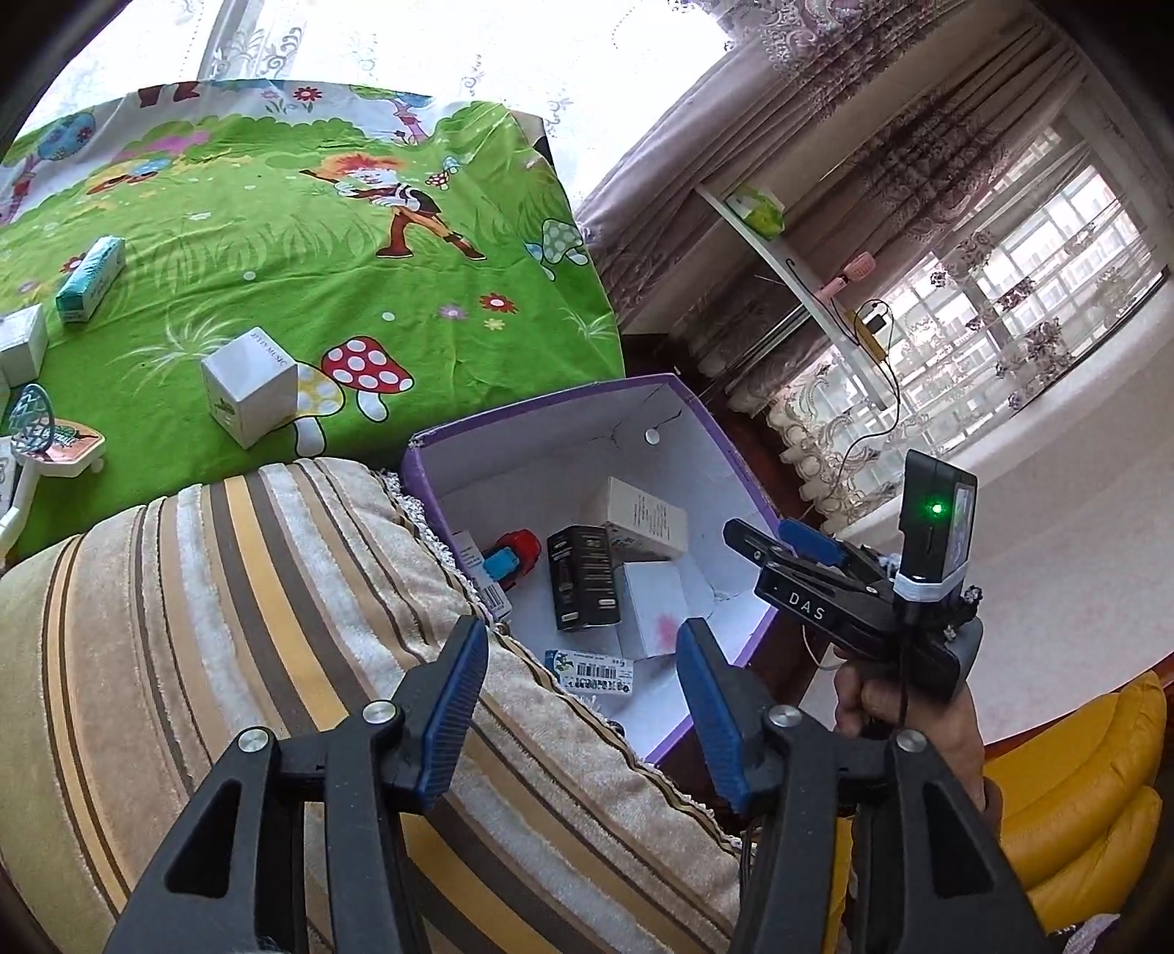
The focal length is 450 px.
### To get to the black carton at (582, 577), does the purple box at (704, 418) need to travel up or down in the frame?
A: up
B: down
B

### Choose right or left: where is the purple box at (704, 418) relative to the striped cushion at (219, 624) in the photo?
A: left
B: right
B

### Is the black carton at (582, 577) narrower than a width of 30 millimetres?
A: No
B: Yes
A

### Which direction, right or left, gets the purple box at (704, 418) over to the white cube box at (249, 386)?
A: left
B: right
A

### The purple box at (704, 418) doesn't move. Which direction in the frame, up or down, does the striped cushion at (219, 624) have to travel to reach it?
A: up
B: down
A

